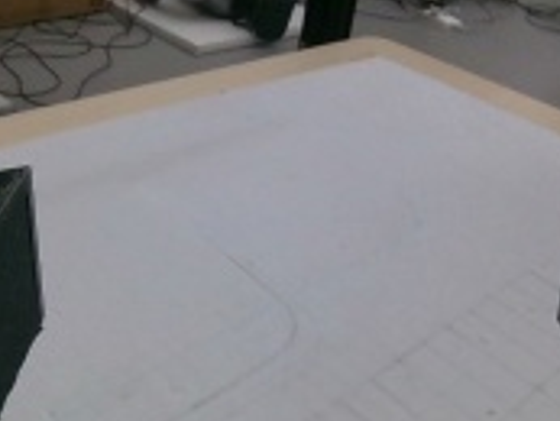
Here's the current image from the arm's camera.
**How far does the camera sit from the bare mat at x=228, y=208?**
409 millimetres.

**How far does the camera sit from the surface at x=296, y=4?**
2585 millimetres.

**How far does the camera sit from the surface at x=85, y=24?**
2466 millimetres.

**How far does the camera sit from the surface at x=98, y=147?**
447 millimetres.

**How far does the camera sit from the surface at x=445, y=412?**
303 millimetres.

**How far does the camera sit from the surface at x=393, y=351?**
330 millimetres.

